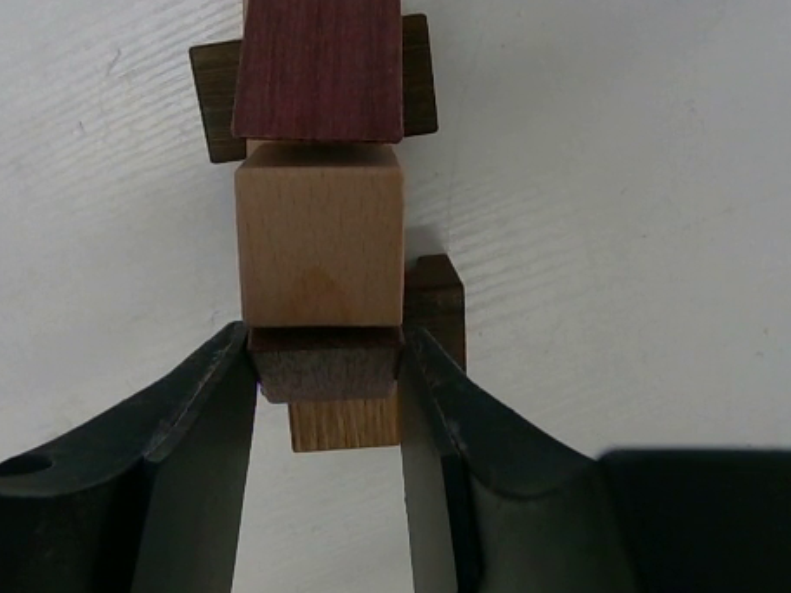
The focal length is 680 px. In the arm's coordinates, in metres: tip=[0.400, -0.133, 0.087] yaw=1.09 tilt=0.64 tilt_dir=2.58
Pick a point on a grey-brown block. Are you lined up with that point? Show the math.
Grey-brown block: at (323, 375)
Where the gripper would land if lowered straight down: (329, 340)
Error right in the picture ≈ 0.000 m
Error up in the picture ≈ -0.004 m
Picture right, in the arm's axes = (cos(yaw), sin(yaw)) = (cos(1.09), sin(1.09)) = (0.462, 0.887)
Picture up, in the arm's axes = (-sin(yaw), cos(yaw)) = (-0.887, 0.462)
Move = error right × picture right + error up × picture up = 0.000 × (0.462, 0.887) + (-0.004) × (-0.887, 0.462) = (0.004, -0.002) m
Goal = tip + move = (0.400, -0.133) + (0.004, -0.002) = (0.404, -0.135) m
Distance to move = √(0.004² + (-0.002)²) = 0.004 m
Lined up (within 0.02 m)? 0.004 < 0.02, so yes
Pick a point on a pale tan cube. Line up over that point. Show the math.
Pale tan cube: at (320, 233)
Where the gripper would land if lowered straight down: (329, 340)
Error right in the picture ≈ -0.001 m
Error up in the picture ≈ 0.029 m
Picture right, in the arm's axes = (cos(yaw), sin(yaw)) = (cos(1.09), sin(1.09)) = (0.462, 0.887)
Picture up, in the arm's axes = (-sin(yaw), cos(yaw)) = (-0.887, 0.462)
Move = error right × picture right + error up × picture up = -0.001 × (0.462, 0.887) + 0.029 × (-0.887, 0.462) = (-0.026, 0.013) m
Goal = tip + move = (0.400, -0.133) + (-0.026, 0.013) = (0.374, -0.120) m
Distance to move = √((-0.026)² + 0.013²) = 0.029 m
Already lined up (within 0.02 m)? 0.029 ≥ 0.02, so no
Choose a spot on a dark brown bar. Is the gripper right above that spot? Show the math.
Dark brown bar: at (217, 103)
Where the gripper would land if lowered straight down: (329, 340)
Error right in the picture ≈ -0.026 m
Error up in the picture ≈ 0.051 m
Picture right, in the arm's axes = (cos(yaw), sin(yaw)) = (cos(1.09), sin(1.09)) = (0.462, 0.887)
Picture up, in the arm's axes = (-sin(yaw), cos(yaw)) = (-0.887, 0.462)
Move = error right × picture right + error up × picture up = -0.026 × (0.462, 0.887) + 0.051 × (-0.887, 0.462) = (-0.057, 0.001) m
Goal = tip + move = (0.400, -0.133) + (-0.057, 0.001) = (0.343, -0.132) m
Distance to move = √((-0.057)² + 0.001²) = 0.057 m
Lined up (within 0.02 m)? 0.057 ≥ 0.02, so no
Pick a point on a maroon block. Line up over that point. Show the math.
Maroon block: at (321, 59)
Where the gripper would land if lowered straight down: (329, 340)
Error right in the picture ≈ 0.000 m
Error up in the picture ≈ 0.059 m
Picture right, in the arm's axes = (cos(yaw), sin(yaw)) = (cos(1.09), sin(1.09)) = (0.462, 0.887)
Picture up, in the arm's axes = (-sin(yaw), cos(yaw)) = (-0.887, 0.462)
Move = error right × picture right + error up × picture up = 0.000 × (0.462, 0.887) + 0.059 × (-0.887, 0.462) = (-0.052, 0.027) m
Goal = tip + move = (0.400, -0.133) + (-0.052, 0.027) = (0.348, -0.106) m
Distance to move = √((-0.052)² + 0.027²) = 0.059 m
Already lined up (within 0.02 m)? 0.059 ≥ 0.02, so no
